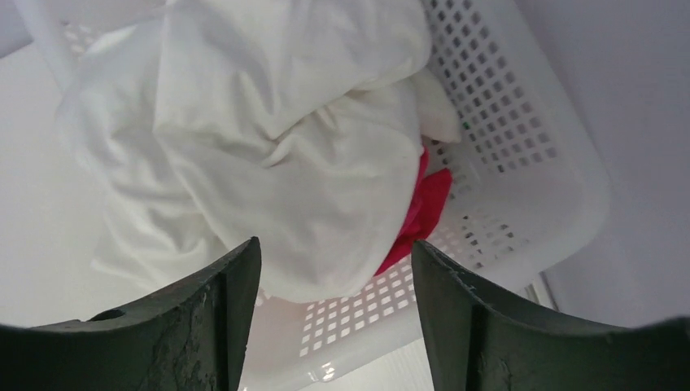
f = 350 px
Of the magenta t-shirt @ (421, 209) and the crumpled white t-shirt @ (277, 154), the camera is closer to the crumpled white t-shirt.
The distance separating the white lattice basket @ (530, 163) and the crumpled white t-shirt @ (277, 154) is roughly 17 cm.
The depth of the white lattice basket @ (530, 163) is 23 cm.
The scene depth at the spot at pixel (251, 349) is 24 cm.
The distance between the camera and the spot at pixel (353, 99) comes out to 21 cm.
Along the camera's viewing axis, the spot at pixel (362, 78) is 20 cm out.
